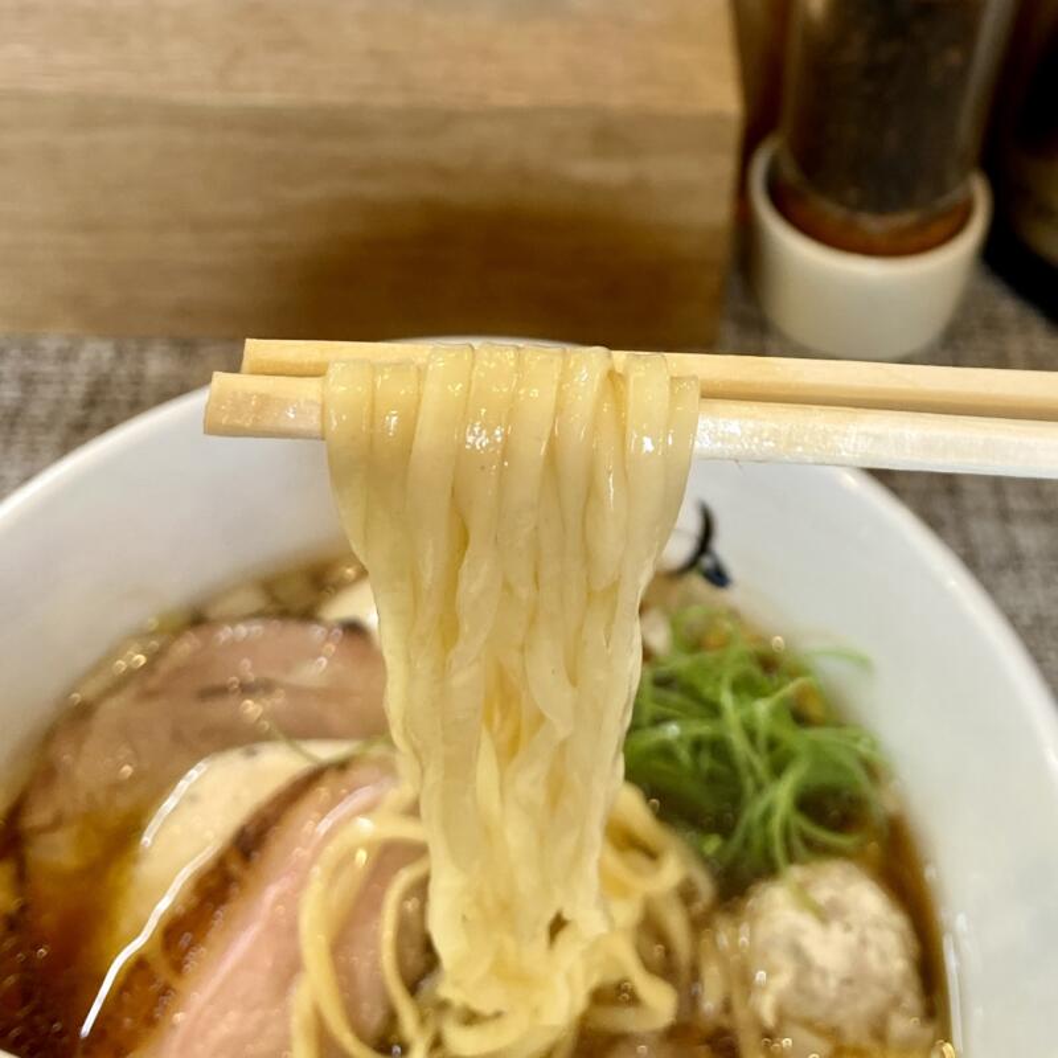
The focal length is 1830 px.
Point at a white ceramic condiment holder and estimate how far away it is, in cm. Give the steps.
Pixel: (854, 281)
Edges: (751, 265), (958, 296)
Span in pixels = sqrt((958 - 751)**2 + (296 - 265)**2) = 209 px
Real span ~ 5.0 cm
Distance from the camera = focal length * real span / span in pixels = 1830 * 5.0 / 209 = 43.8 cm
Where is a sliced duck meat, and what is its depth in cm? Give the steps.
Pixel: (160, 750)
Edges: (25, 893), (339, 627)
Span in pixels = sqrt((339 - 25)**2 + (893 - 627)**2) = 412 px
Real span ~ 8.3 cm
Distance from the camera = focal length * real span / span in pixels = 1830 * 8.3 / 412 = 36.9 cm
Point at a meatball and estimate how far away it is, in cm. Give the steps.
Pixel: (833, 959)
Edges: (763, 882), (911, 1046)
Span in pixels = sqrt((911 - 763)**2 + (1046 - 882)**2) = 221 px
Real span ~ 4.2 cm
Distance from the camera = focal length * real span / span in pixels = 1830 * 4.2 / 221 = 34.8 cm
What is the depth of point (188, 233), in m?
0.419
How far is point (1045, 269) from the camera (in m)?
0.456
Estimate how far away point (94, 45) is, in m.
0.403
